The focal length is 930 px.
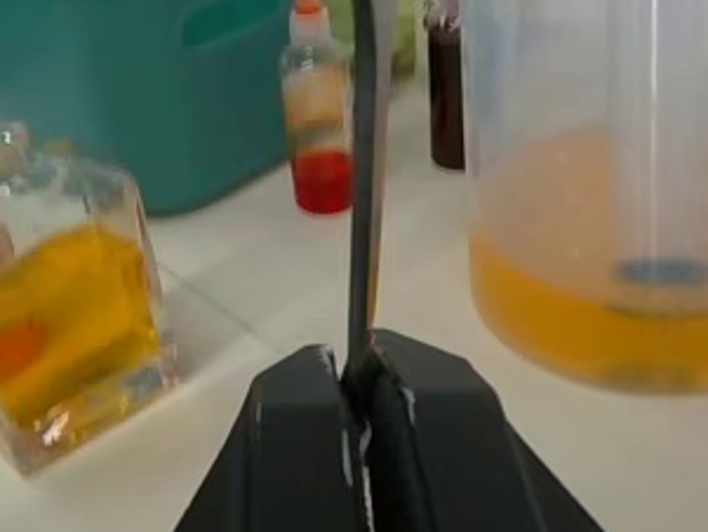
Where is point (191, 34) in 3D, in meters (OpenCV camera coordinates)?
(-0.090, -0.128, 0.509)

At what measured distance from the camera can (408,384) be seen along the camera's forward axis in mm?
79

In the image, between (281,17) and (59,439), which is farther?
(281,17)

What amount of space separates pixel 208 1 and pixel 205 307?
166 mm

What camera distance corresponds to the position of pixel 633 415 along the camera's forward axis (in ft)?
1.347

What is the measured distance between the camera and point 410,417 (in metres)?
0.075

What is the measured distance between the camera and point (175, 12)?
490mm

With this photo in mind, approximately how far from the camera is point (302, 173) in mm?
546

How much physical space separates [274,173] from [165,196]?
3.00 inches

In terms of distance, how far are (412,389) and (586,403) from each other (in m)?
0.356

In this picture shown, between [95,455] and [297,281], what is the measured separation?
0.492 ft

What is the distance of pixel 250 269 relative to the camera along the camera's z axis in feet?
1.672

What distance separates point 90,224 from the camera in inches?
14.66

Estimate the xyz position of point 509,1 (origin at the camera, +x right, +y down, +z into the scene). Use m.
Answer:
(0.059, -0.102, 0.369)

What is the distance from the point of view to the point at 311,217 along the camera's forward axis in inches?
21.66

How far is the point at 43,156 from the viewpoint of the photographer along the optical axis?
0.366 metres

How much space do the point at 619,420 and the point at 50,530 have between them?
246 mm

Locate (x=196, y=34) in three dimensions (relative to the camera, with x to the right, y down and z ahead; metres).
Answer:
(-0.088, -0.128, 0.512)

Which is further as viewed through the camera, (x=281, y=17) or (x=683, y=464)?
(x=281, y=17)

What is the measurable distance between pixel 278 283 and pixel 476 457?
1.412 ft
